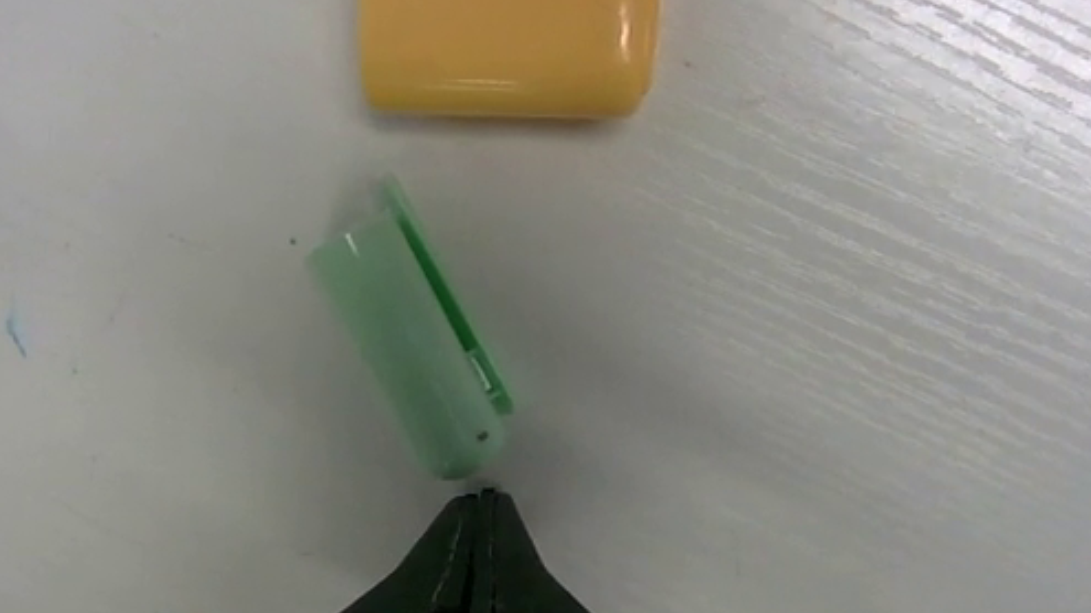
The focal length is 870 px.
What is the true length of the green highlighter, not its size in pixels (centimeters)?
4.2 cm.
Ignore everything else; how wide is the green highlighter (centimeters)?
1.8 cm.
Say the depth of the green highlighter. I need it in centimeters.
13.0 cm.
